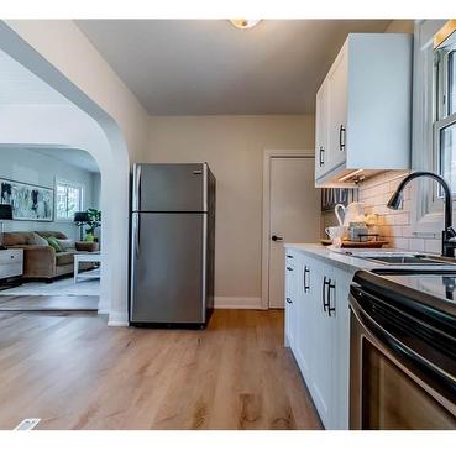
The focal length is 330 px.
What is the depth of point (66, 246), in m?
7.08
